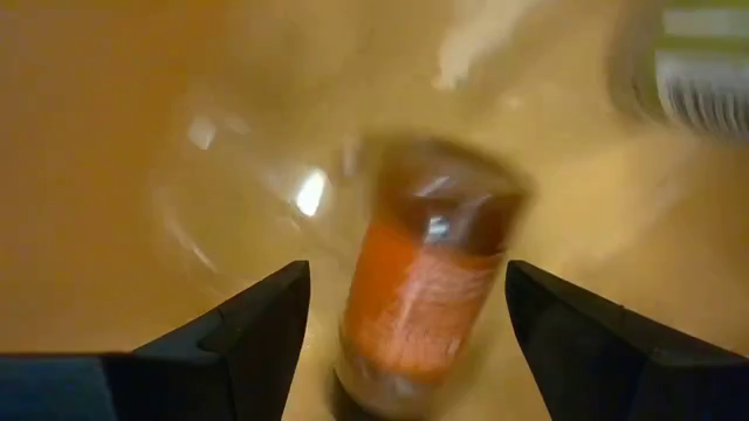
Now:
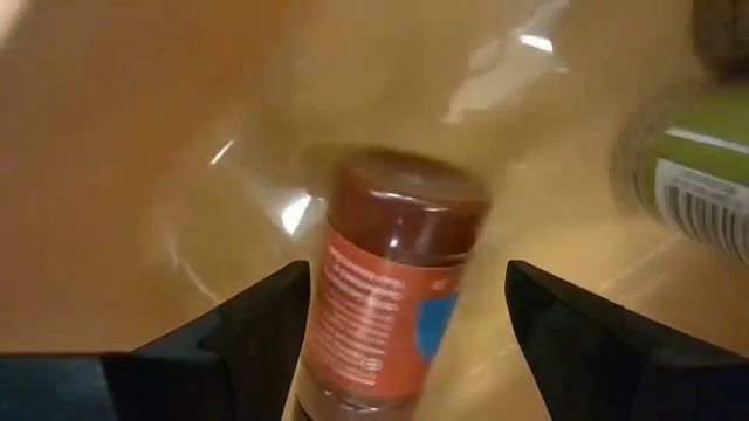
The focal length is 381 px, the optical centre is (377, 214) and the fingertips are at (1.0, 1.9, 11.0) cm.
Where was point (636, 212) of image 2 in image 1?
[640, 120]
